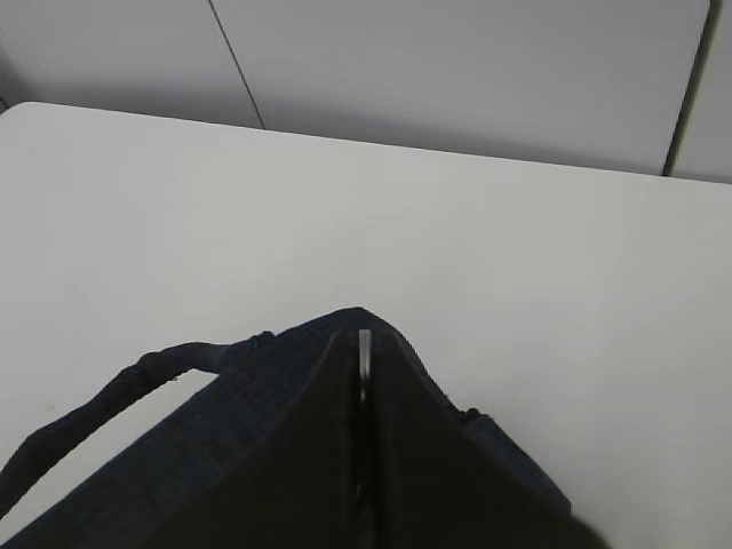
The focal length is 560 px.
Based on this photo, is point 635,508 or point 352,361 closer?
point 352,361

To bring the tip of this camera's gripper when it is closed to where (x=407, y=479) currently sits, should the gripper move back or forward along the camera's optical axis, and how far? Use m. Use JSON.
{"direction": "back", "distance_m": 0.052}

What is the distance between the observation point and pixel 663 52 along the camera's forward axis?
34.7 centimetres

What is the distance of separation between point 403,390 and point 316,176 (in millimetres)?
403

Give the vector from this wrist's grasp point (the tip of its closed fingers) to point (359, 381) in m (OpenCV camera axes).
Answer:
(0.000, -0.003, -0.022)

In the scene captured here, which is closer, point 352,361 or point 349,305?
point 352,361

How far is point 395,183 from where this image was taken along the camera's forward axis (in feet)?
1.505

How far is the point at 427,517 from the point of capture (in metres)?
0.060

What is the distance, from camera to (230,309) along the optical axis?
417 mm

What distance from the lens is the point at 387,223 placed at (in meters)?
0.436

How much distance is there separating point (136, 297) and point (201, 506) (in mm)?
411

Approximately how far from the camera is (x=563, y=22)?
1.169 feet

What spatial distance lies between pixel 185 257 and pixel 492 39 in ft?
0.936

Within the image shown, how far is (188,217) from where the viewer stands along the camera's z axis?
483 millimetres

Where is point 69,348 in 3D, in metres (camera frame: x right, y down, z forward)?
(-0.224, 0.071, 0.424)

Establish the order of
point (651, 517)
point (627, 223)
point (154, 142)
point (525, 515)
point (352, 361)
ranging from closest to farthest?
point (525, 515) → point (352, 361) → point (651, 517) → point (627, 223) → point (154, 142)

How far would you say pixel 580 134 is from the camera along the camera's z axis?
424mm

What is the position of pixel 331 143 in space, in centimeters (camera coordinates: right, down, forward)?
(-3.3, -9.9, 50.3)

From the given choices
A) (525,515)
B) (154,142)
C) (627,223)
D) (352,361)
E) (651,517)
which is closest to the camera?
(525,515)

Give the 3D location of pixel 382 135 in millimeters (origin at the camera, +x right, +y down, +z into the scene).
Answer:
(13, -108, 512)

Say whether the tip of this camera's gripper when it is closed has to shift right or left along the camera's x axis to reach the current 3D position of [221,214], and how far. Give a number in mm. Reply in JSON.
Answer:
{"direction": "left", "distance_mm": 124}

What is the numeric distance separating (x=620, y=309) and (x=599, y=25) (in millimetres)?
177

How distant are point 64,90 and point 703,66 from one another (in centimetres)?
65.7

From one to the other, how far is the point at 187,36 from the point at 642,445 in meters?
0.475

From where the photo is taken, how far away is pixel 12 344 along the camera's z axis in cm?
43.7

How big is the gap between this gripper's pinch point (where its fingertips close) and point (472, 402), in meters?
0.236
